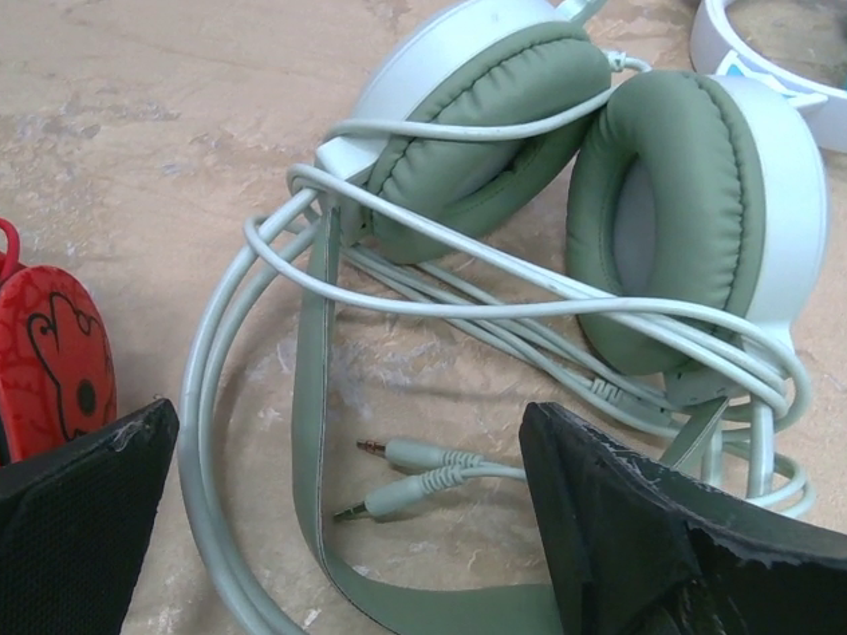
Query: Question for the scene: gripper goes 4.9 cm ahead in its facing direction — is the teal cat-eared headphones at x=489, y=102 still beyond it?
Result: yes
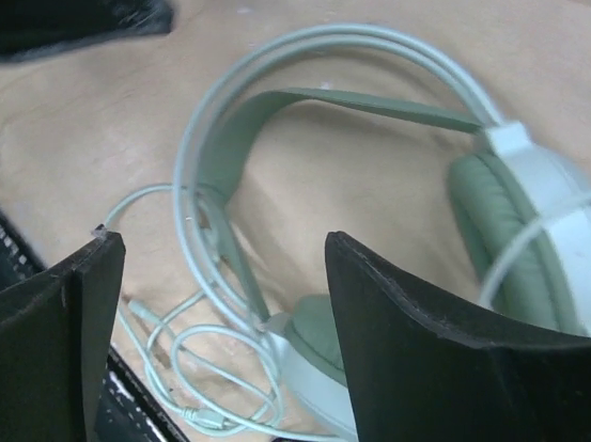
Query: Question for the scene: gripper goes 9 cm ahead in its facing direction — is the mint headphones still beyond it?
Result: no
